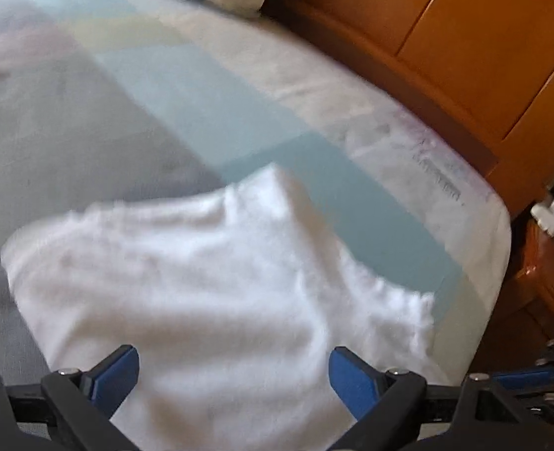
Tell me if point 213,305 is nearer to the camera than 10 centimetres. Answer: No.
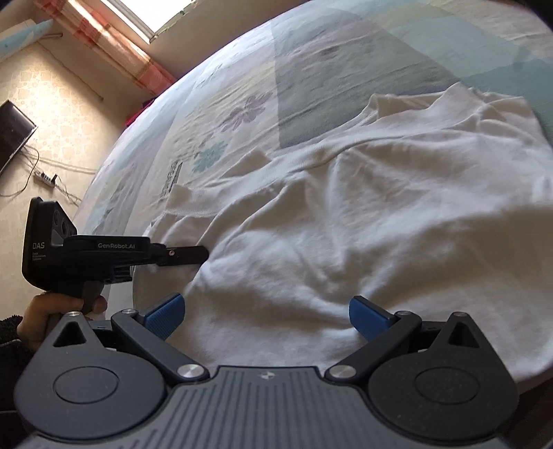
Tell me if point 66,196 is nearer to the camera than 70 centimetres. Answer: No.
